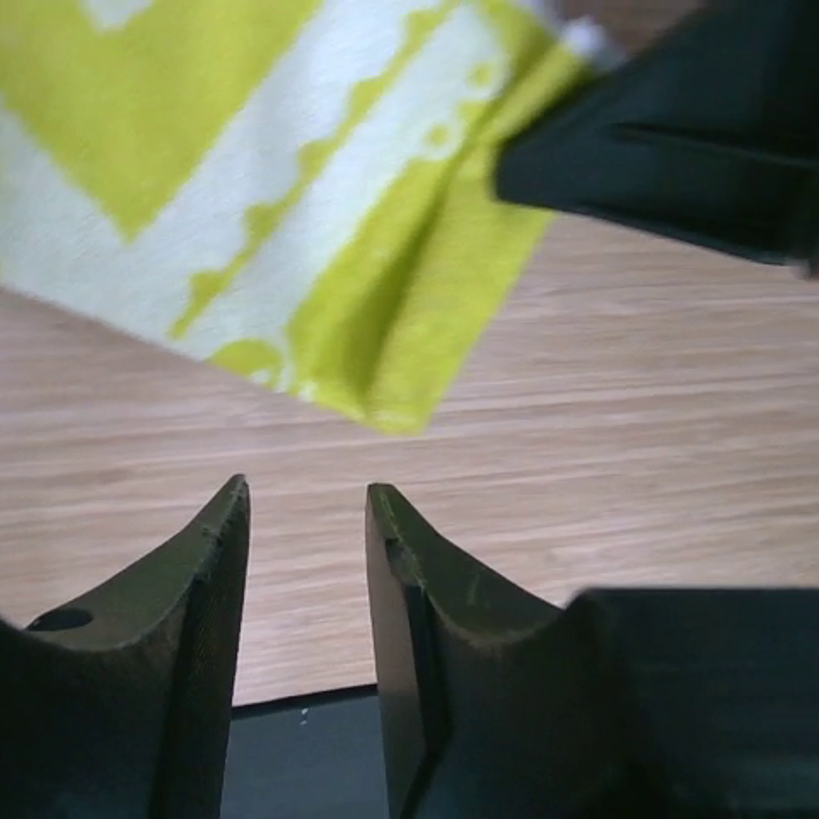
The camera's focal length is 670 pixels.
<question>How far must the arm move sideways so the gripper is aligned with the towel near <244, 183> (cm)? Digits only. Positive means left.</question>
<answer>1.8</answer>
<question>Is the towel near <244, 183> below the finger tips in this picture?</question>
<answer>no</answer>
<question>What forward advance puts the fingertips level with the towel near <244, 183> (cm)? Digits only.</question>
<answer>8.2</answer>
